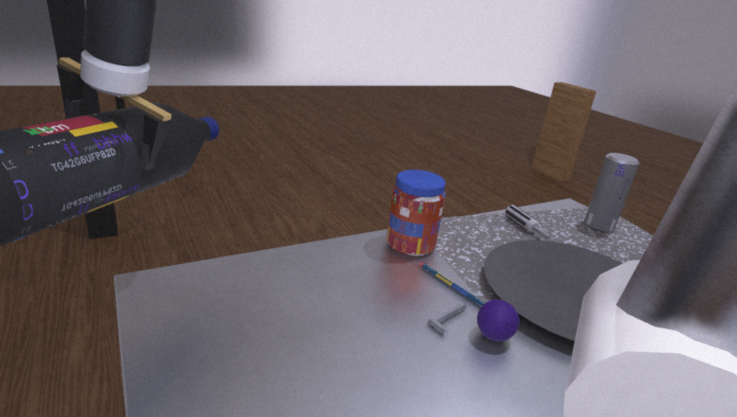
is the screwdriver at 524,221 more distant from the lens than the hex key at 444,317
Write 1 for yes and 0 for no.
1

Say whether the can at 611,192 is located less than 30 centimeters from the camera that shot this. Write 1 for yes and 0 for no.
0

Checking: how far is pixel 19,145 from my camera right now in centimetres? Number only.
36.6

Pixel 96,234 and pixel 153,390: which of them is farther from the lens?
pixel 96,234

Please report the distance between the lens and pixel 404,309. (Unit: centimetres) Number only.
56.6

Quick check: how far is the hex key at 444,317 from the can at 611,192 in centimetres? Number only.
43.5

